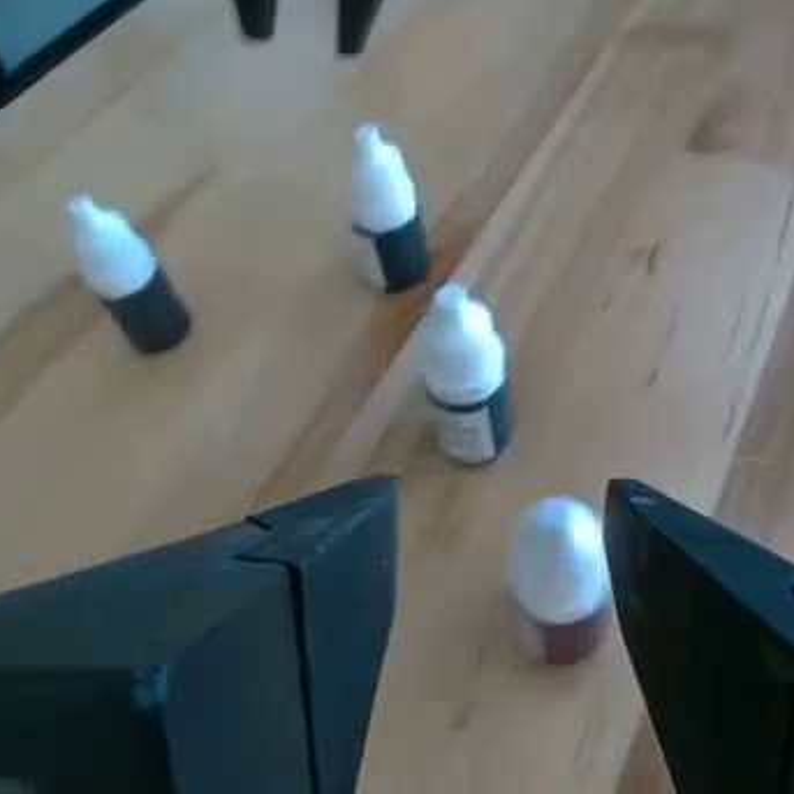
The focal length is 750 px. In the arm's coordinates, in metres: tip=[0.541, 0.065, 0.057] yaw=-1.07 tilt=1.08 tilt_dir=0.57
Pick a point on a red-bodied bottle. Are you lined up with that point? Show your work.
Red-bodied bottle: pixel (563, 575)
Going straight down, the gripper lands at: (524, 596)
Error right in the picture ~ 0.007 m
Error up in the picture ~ 0.001 m
Picture right, in the arm's axes = (cos(yaw), sin(yaw)) = (cos(-1.07), sin(-1.07)) = (0.480, -0.877)
Picture up, in the arm's axes = (-sin(yaw), cos(yaw)) = (0.877, 0.480)
Move = error right * picture right + error up * picture up = 0.007 * (0.480, -0.877) + 0.001 * (0.877, 0.480) = (0.004, -0.006) m
New position = tip + move = (0.541, 0.065) + (0.004, -0.006) = (0.545, 0.059) m
Length of the move = sqrt(0.004**2 + (-0.006)**2) = 0.007 m
Lined up (within 0.02 m)? 0.007 < 0.02, so yes
